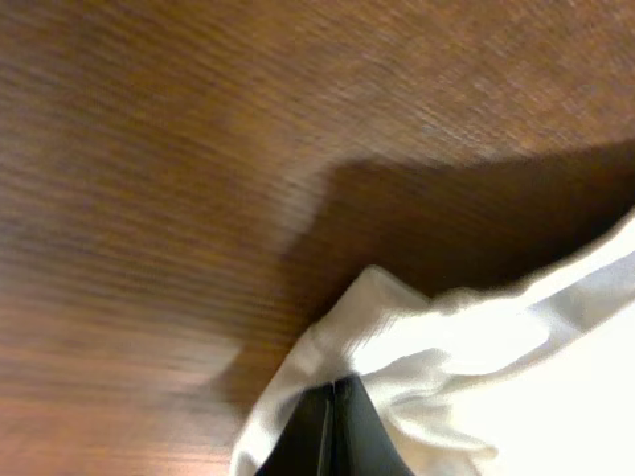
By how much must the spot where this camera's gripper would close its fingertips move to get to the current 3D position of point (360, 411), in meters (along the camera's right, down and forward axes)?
(0.003, -0.005, -0.024)

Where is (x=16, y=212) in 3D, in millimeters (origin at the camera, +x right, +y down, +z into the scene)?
(-44, -4, 65)

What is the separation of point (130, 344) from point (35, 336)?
0.050ft

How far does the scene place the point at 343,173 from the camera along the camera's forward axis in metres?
0.076

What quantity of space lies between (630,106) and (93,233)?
0.347ft

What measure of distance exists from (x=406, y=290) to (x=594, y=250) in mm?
48

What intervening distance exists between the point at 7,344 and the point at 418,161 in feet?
0.257

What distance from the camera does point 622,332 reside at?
11.5 cm

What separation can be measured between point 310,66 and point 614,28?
0.058m

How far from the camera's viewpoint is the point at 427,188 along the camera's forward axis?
0.082 metres

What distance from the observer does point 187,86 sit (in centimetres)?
6.2

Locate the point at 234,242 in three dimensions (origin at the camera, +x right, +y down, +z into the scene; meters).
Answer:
(-0.014, 0.001, 0.077)

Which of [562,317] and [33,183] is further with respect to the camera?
[562,317]

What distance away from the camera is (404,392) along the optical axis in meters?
0.103

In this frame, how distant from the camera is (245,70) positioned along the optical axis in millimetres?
63

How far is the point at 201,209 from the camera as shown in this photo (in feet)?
0.237

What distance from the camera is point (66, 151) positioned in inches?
2.46

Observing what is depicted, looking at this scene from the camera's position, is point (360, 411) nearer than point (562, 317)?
Yes

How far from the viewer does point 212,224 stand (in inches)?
2.91

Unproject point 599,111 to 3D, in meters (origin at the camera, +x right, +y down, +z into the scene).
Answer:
(0.058, -0.026, 0.085)

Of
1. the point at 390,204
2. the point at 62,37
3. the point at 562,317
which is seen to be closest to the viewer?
the point at 62,37

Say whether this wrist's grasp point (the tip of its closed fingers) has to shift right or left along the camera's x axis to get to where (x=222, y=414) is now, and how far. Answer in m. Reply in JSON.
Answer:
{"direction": "left", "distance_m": 0.025}

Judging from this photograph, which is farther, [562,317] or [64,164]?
[562,317]

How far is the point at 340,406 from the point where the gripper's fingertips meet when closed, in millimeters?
21

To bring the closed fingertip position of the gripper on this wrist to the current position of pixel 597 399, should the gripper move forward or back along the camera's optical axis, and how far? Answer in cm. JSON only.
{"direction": "forward", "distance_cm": 3.5}

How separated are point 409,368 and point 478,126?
0.183 feet

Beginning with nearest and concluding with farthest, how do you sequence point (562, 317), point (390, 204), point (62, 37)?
1. point (62, 37)
2. point (390, 204)
3. point (562, 317)
